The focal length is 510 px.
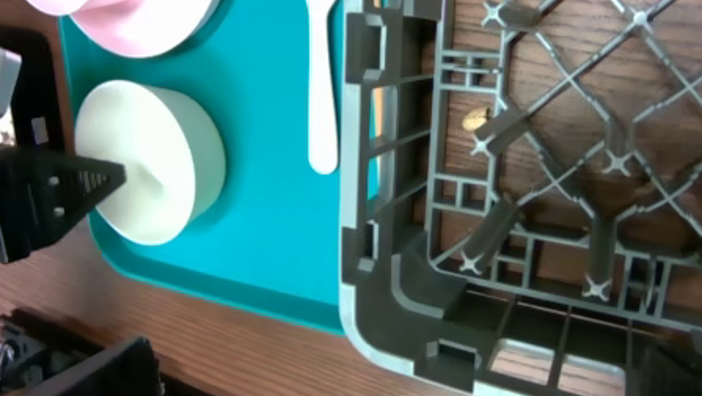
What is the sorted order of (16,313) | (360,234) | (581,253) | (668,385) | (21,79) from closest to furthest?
(668,385) → (360,234) → (581,253) → (21,79) → (16,313)

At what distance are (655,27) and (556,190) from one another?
9.7 cm

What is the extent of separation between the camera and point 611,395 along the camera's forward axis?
0.219 m

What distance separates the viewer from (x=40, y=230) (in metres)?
0.346

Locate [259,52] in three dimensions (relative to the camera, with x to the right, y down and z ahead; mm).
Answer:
(-62, -100, 355)

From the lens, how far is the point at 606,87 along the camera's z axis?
0.251 meters

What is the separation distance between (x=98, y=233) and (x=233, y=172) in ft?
0.550

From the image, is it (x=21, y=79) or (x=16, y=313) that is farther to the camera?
(x=16, y=313)

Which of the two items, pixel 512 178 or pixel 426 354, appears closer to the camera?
pixel 426 354

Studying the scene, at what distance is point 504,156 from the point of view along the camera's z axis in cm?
29.0

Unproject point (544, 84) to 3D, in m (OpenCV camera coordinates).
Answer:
(0.106, -0.062, 0.267)

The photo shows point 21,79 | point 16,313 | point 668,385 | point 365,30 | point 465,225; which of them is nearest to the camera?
point 668,385

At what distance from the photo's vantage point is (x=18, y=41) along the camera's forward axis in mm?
457

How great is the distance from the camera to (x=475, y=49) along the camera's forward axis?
10.98 inches

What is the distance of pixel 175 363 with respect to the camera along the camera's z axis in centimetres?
50.6

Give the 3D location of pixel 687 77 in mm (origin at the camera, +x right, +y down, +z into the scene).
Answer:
(164, -58, 230)

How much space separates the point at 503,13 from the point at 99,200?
1.007 ft

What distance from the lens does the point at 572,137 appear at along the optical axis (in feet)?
0.876

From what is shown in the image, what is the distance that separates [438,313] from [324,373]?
173mm

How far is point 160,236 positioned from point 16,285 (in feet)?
1.076

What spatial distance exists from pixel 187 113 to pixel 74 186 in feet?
0.309

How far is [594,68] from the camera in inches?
9.91

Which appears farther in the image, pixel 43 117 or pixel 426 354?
pixel 43 117
